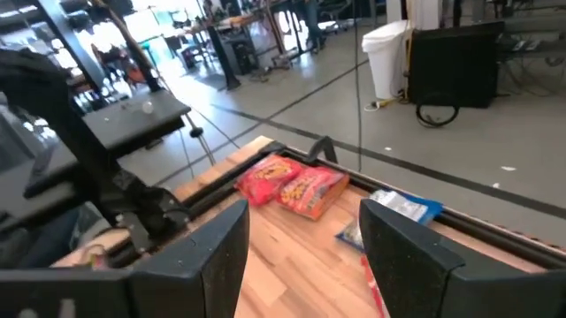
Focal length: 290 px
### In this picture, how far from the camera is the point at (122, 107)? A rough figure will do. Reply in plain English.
The distance from the camera to the point at (122, 107) comes out to 4 ft.

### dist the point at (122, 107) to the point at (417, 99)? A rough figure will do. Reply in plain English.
The point at (417, 99) lies at a distance from the point at (122, 107) of about 7 ft.

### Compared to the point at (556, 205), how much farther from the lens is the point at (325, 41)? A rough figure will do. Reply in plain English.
The point at (325, 41) is farther from the camera than the point at (556, 205) by 13 ft.

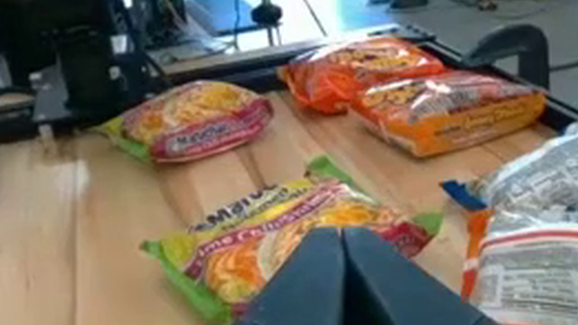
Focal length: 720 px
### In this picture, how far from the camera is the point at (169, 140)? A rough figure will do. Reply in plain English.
The distance from the camera to the point at (169, 140) comes out to 2 ft.

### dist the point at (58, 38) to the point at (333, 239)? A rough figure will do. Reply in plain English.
The point at (333, 239) lies at a distance from the point at (58, 38) of about 2 ft.

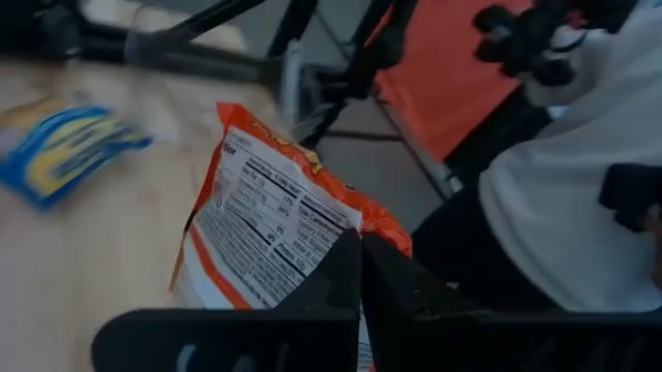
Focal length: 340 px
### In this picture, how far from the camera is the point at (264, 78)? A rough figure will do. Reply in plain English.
The distance from the camera to the point at (264, 78) comes out to 2 ft.

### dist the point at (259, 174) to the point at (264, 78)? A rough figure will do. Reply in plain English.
The point at (264, 78) lies at a distance from the point at (259, 174) of about 2 ft.

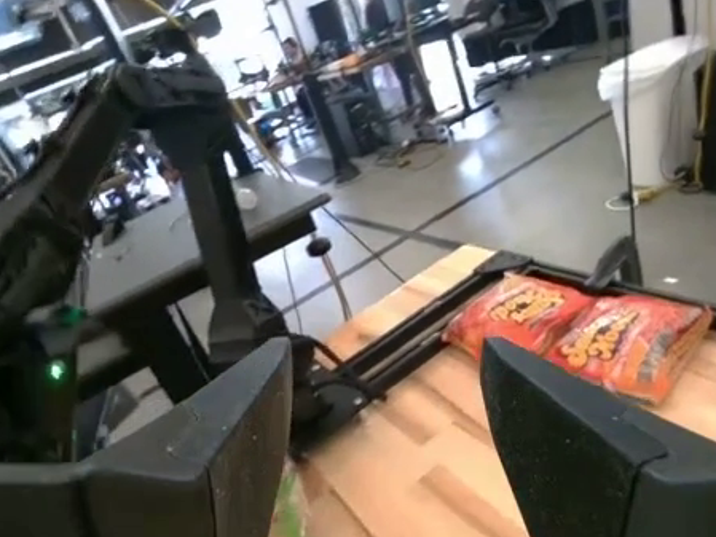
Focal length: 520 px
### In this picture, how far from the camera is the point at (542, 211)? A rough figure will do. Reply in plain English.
The distance from the camera to the point at (542, 211) comes out to 9 ft.

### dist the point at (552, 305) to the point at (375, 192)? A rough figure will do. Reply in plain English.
The point at (375, 192) lies at a distance from the point at (552, 305) of about 12 ft.

